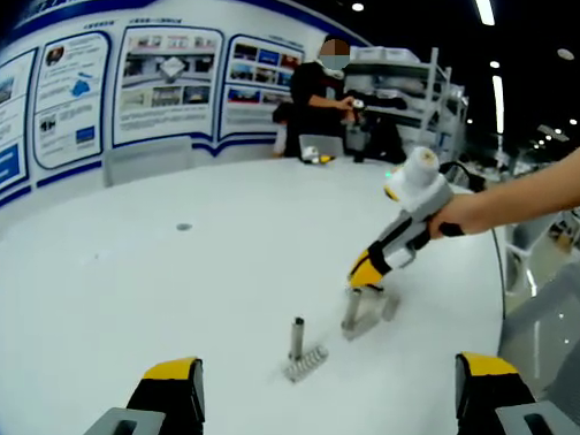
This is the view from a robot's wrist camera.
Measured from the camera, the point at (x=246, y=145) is 247.2 centimeters away.
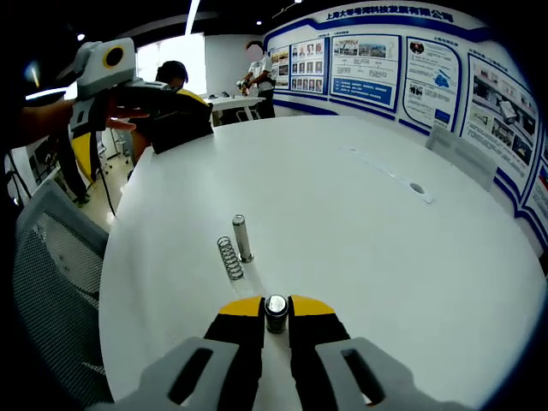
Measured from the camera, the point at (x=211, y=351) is 4.8 centimeters away.
